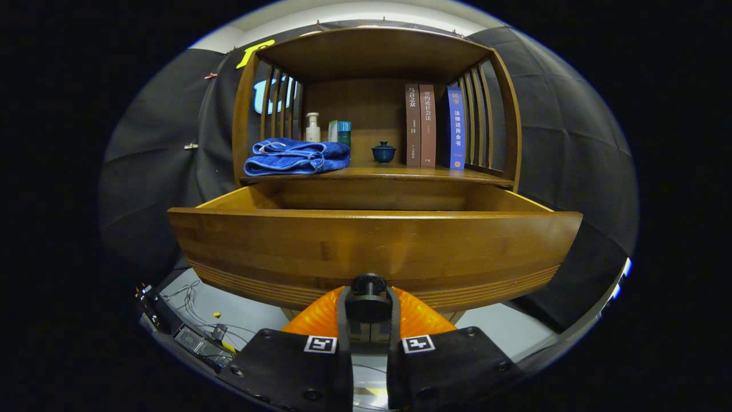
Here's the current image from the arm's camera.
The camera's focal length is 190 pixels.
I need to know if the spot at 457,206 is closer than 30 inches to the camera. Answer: yes
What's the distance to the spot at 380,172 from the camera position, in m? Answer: 0.308 meters
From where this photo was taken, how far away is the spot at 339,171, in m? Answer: 0.327 meters
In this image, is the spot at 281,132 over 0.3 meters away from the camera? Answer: yes
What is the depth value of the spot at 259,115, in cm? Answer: 79.1 centimeters
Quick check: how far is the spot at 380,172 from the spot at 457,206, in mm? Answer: 230 millimeters
